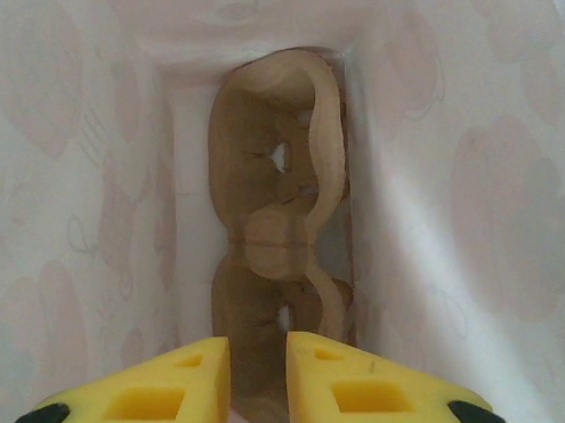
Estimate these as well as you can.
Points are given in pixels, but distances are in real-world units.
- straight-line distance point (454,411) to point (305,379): 22 mm
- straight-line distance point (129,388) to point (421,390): 45 mm
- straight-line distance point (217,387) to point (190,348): 14 mm
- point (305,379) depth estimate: 74 mm
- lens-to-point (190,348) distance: 85 mm
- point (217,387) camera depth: 72 mm
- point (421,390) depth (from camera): 70 mm
